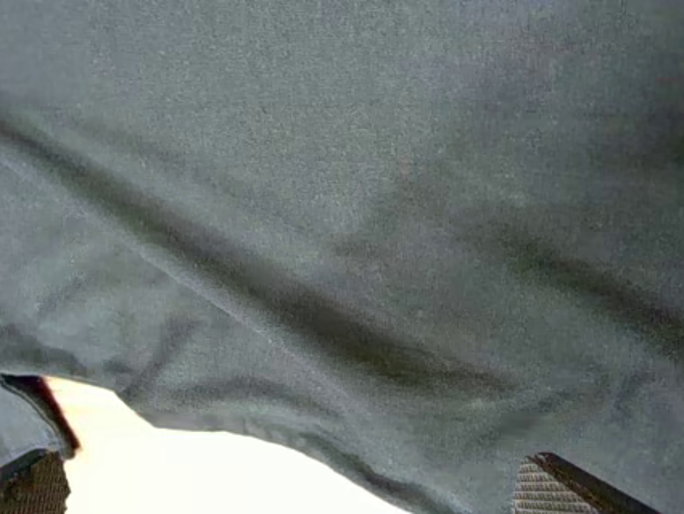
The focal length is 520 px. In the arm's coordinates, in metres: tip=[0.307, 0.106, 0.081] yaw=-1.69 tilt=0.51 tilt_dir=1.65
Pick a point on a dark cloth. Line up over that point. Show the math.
Dark cloth: pixel (399, 231)
Going straight down, the gripper lands at: (429, 272)
Offset right in the image ≈ -0.011 m
Offset up in the image ≈ 0.012 m
Image right, in the arm's axes = (cos(yaw), sin(yaw)) = (cos(-1.69), sin(-1.69)) = (-0.119, -0.993)
Image up, in the arm's axes = (-sin(yaw), cos(yaw)) = (0.993, -0.119)
Move = offset right × image right + offset up × image up = -0.011 × (-0.119, -0.993) + 0.012 × (0.993, -0.119) = (0.013, 0.009) m
Goal = tip + move = (0.307, 0.106) + (0.013, 0.009) = (0.320, 0.115) m
Length of the move = √(0.013² + 0.009²) = 0.016 m
Lined up to begin with (within 0.02 m)? 0.016 < 0.02, so yes
